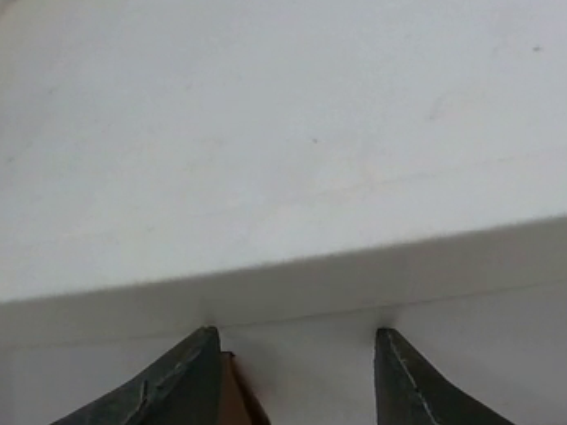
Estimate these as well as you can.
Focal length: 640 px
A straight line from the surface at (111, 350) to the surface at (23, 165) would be 8.2 centimeters long.
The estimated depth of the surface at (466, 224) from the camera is 11.8 centimeters.
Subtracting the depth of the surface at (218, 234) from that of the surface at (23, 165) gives 7.4 centimeters.
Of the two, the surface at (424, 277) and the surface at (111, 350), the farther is the surface at (111, 350).
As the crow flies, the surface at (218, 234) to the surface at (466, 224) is 5.1 centimeters.
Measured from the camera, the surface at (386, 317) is 13.8 centimeters away.
